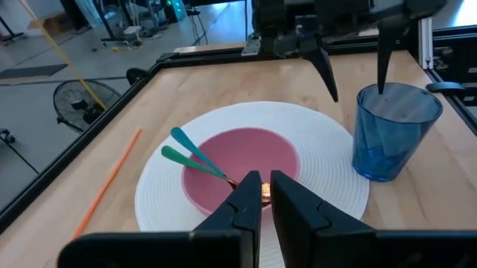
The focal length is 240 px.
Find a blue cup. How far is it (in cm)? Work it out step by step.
Location: (398, 114)
Edges: (354, 168), (412, 86)
Size in the image = sqrt((412 - 354)^2 + (168 - 86)^2) = 100 px
Actual size ≈ 12.7 cm
Distance from the camera = focal length * actual size / size in the image = 240 * 12.7 / 100 = 30.5 cm
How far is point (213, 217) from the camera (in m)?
0.07
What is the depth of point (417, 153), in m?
0.36
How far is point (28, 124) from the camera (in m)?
2.67
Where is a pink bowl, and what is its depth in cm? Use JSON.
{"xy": [244, 150], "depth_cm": 36.2}
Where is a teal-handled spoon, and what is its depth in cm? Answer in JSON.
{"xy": [169, 152], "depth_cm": 31.3}
